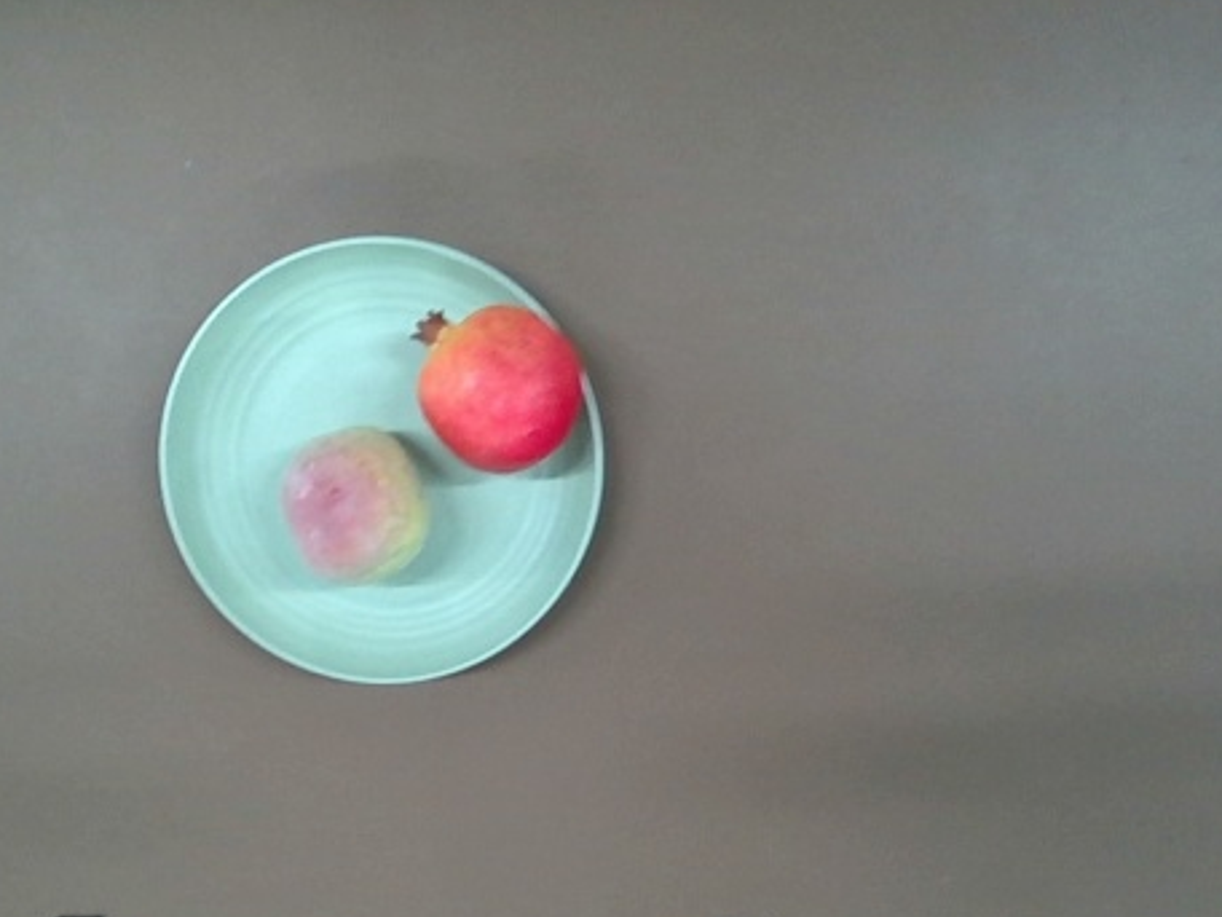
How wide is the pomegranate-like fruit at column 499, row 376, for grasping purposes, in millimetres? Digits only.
76

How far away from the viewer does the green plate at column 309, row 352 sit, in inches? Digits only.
21.3

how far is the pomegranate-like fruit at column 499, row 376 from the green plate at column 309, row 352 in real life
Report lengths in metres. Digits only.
0.127

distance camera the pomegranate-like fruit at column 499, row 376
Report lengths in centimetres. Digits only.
46.7

